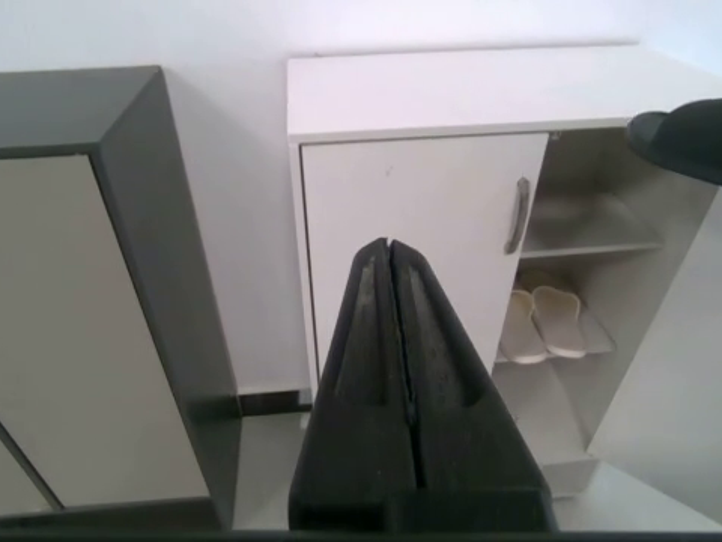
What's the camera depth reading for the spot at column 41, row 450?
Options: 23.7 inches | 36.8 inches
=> 23.7 inches
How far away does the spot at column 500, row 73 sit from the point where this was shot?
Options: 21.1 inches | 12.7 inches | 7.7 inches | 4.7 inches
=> 21.1 inches
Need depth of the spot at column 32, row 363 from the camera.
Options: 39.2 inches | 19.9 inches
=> 19.9 inches
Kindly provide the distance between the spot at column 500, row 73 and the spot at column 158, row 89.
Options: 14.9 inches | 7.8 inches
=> 14.9 inches
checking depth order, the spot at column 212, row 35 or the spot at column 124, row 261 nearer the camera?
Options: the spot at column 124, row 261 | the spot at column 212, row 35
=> the spot at column 124, row 261
